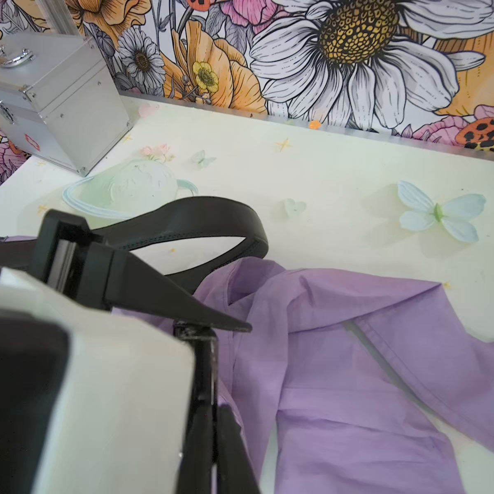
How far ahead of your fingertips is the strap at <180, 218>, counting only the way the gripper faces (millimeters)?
132 mm

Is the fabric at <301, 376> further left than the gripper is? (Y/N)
N

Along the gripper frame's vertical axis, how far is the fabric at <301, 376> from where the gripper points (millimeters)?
143 mm down

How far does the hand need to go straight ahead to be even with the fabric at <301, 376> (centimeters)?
14.4 cm

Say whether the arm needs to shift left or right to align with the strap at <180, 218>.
left

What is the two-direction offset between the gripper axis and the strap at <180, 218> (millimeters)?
26 mm left / 21 mm up

